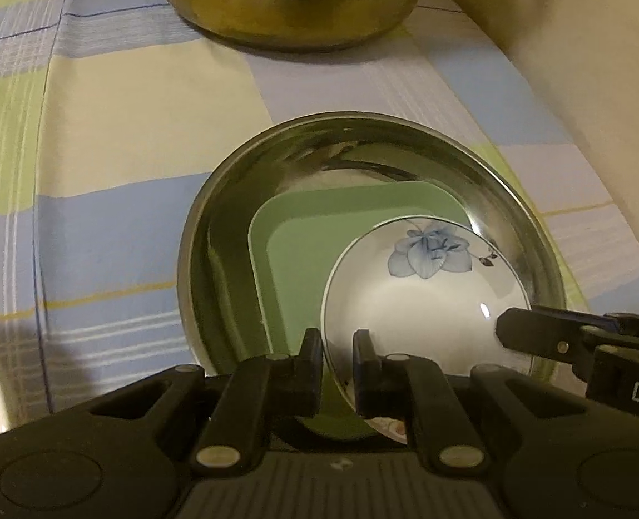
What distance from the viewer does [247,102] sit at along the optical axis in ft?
0.942

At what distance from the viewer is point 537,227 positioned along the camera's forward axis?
237 mm

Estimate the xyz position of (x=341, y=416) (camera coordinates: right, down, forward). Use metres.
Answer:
(0.010, 0.073, 0.184)

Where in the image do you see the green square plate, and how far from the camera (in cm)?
(295, 241), 23.7 cm

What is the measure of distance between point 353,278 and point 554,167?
0.261 meters

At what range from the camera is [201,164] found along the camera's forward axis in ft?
0.835

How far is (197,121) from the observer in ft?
0.887

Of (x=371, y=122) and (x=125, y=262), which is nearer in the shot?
(x=125, y=262)

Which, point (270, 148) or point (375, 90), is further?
point (375, 90)

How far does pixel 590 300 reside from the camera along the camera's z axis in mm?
267

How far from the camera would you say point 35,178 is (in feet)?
0.738

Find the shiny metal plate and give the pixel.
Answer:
[218,224]

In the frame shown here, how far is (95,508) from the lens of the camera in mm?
46

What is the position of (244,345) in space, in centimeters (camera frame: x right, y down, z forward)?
(-3.5, 4.0, 19.0)

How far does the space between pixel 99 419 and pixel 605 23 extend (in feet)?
1.513

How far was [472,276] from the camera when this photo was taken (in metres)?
0.188

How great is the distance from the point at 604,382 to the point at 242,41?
33.2cm

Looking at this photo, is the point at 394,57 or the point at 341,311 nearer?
the point at 341,311

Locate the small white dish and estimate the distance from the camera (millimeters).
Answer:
(426, 307), 188 millimeters

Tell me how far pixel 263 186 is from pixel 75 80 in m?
0.196
